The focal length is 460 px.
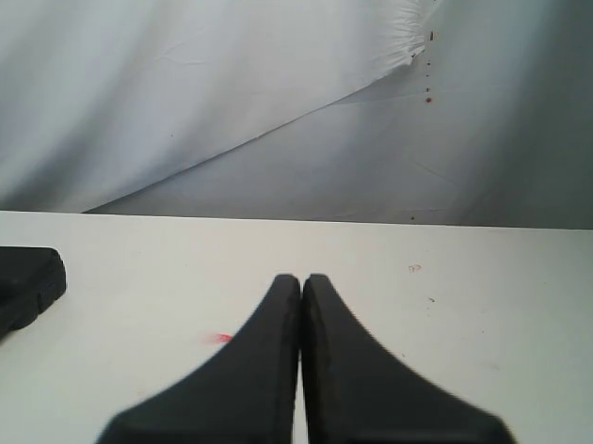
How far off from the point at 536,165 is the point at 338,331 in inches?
36.90

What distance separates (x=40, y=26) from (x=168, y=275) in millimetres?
634

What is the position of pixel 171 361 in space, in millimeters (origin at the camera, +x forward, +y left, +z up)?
(446, 118, -132)

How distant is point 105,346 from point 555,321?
1.496 feet

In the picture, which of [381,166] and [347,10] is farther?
[381,166]

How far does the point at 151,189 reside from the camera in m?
1.049

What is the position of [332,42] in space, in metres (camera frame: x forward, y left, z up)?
(0.834, -0.066, 0.327)

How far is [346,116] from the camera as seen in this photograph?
90.5 centimetres

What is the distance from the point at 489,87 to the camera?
2.777 ft

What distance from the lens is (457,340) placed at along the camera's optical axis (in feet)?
1.514

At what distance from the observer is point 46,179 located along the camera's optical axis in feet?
3.452

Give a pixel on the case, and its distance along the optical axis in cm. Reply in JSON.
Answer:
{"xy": [24, 277], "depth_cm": 48.6}

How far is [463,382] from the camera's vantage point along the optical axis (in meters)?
0.412

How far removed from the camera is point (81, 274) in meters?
0.603

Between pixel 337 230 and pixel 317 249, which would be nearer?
pixel 317 249

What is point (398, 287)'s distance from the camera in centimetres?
55.0

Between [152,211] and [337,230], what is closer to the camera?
[337,230]

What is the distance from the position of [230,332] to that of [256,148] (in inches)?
21.75
